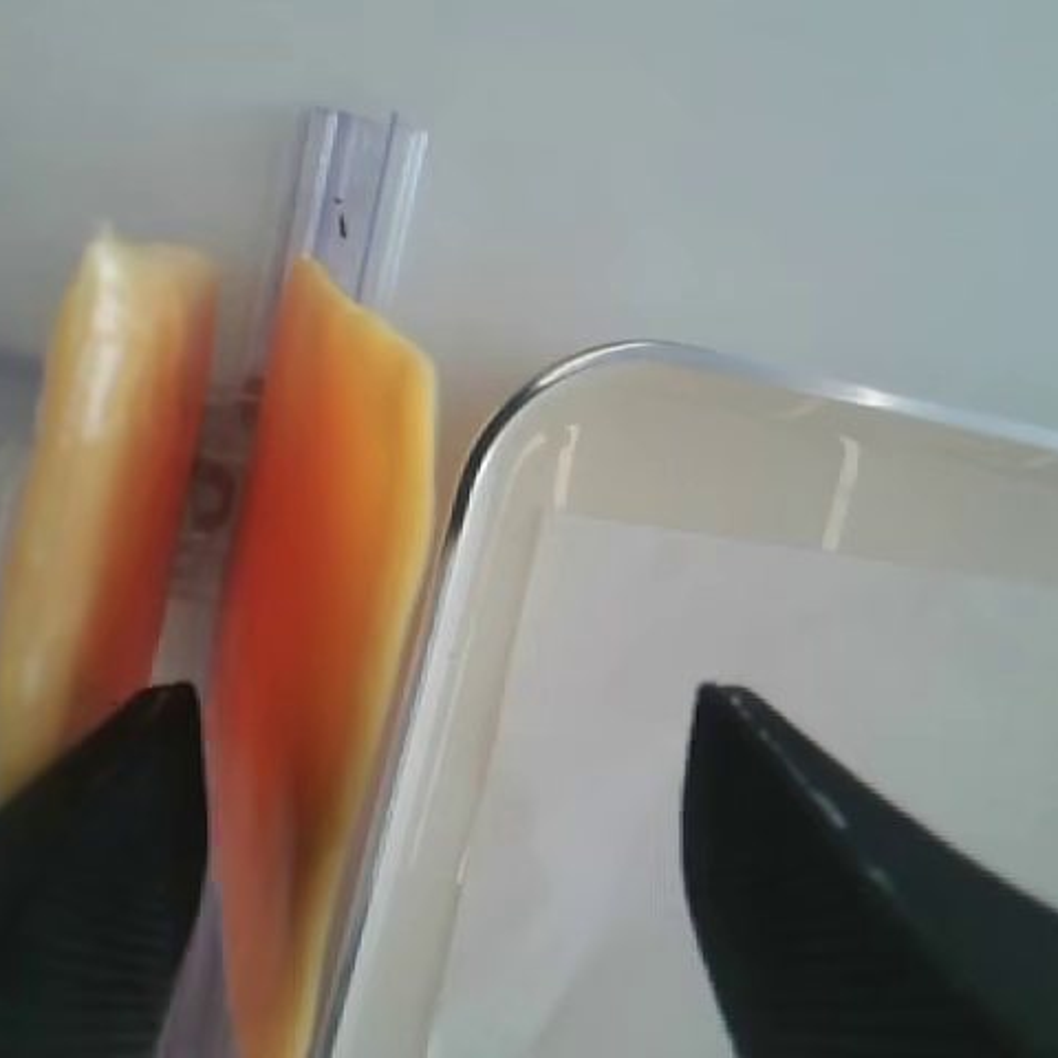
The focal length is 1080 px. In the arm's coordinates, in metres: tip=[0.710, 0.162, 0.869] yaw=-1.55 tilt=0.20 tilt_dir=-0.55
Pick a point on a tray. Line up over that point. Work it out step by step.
Tray: pixel (490, 486)
Spot straight below the gripper: (390, 543)
Offset right in the image ~ 0.018 m
Offset up in the image ~ 0.012 m
Image right, in the arm's axes = (cos(yaw), sin(yaw)) = (cos(-1.55), sin(-1.55)) = (0.021, -1.000)
Image up, in the arm's axes = (-sin(yaw), cos(yaw)) = (1.000, 0.021)
Move = offset right * image right + offset up * image up = 0.018 * (0.021, -1.000) + 0.012 * (1.000, 0.021) = (0.012, -0.018) m
New position = tip + move = (0.710, 0.162) + (0.012, -0.018) = (0.722, 0.144) m
Distance to move = sqrt(0.012**2 + (-0.018)**2) = 0.022 m
Lined up to begin with (within 0.02 m)? 0.022 >= 0.02, so no
